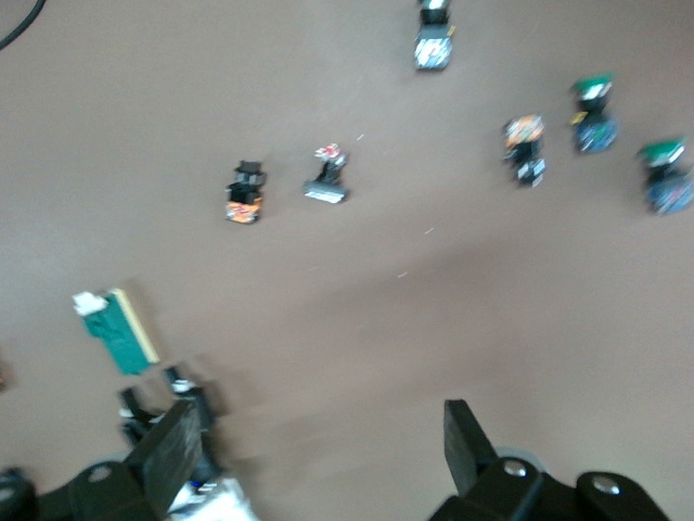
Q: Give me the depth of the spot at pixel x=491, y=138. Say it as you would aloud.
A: Five hundred one millimetres.
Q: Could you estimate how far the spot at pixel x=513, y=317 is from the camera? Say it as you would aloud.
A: Five hundred fifty-five millimetres.
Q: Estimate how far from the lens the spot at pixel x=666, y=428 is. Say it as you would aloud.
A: Five hundred seventy-four millimetres.
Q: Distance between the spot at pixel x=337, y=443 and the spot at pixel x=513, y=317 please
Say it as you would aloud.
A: Three hundred twenty millimetres.
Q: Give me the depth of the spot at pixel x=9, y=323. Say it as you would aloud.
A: Six hundred thirty-nine millimetres.
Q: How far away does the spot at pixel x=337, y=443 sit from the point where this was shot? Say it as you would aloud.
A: Six hundred thirty-five millimetres.
